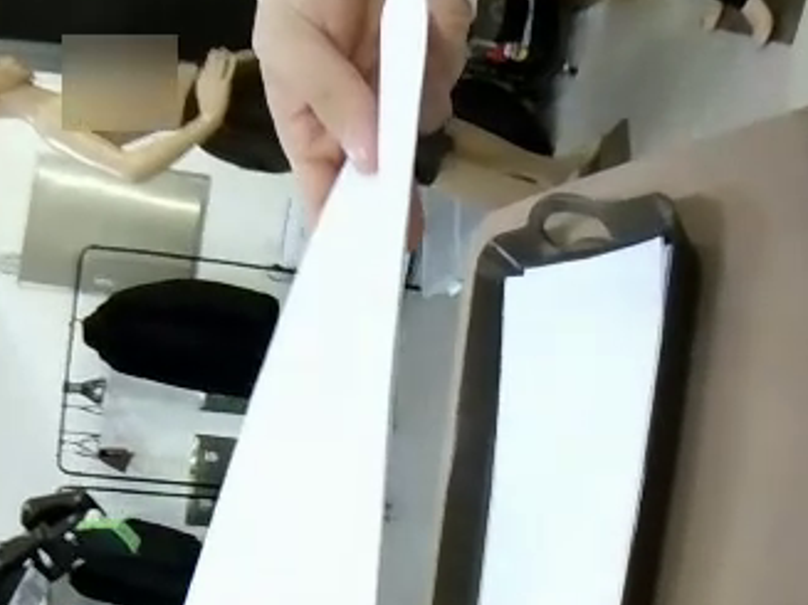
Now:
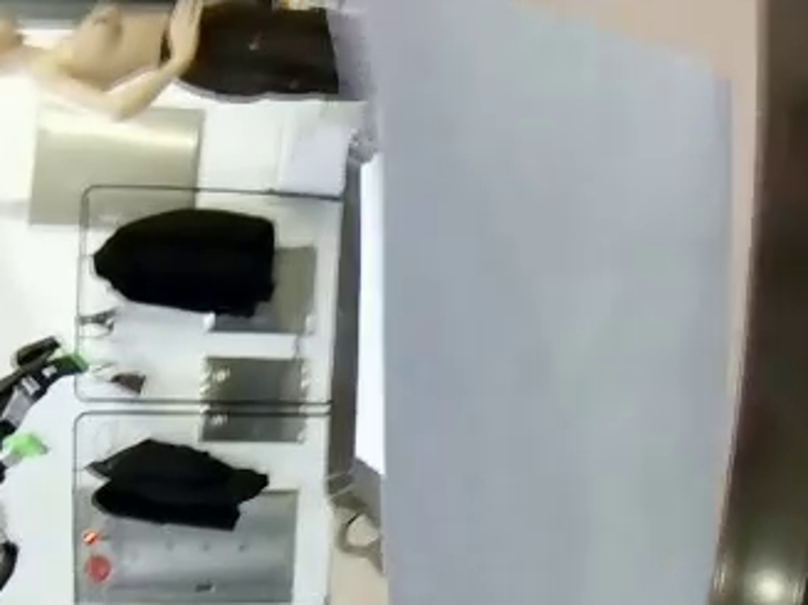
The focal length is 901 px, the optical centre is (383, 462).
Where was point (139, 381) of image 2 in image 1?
[126, 457]
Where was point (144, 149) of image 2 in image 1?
[145, 210]
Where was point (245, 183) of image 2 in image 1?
[249, 256]
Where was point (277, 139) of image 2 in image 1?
[285, 211]
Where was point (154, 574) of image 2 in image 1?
out of view
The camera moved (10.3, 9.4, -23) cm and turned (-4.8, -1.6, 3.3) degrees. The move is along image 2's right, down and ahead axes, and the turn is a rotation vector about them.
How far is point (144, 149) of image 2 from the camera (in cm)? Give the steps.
Same point in image 1: (145, 210)
Lens distortion: too large to triangulate
Depth ~ 358.7 cm
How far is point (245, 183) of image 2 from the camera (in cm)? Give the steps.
Same point in image 1: (249, 256)
Lens distortion: too large to triangulate
Depth ~ 375.0 cm
